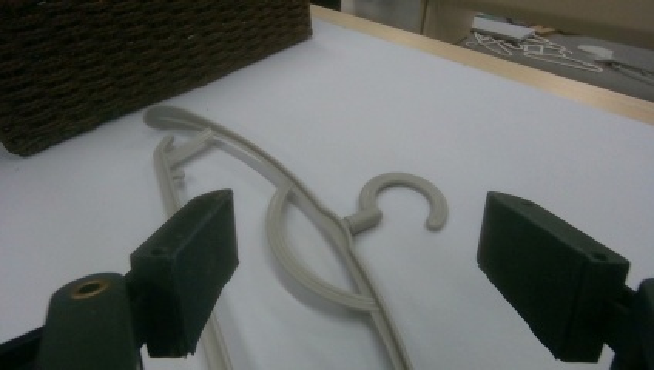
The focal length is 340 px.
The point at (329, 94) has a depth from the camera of 14.5 in.
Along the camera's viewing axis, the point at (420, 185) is 10.2 in out.
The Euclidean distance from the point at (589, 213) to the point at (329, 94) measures 10.1 in.
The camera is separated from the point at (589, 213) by 9.4 in.
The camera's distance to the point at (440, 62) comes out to 16.4 in.
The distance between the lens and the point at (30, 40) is 10.7 in.
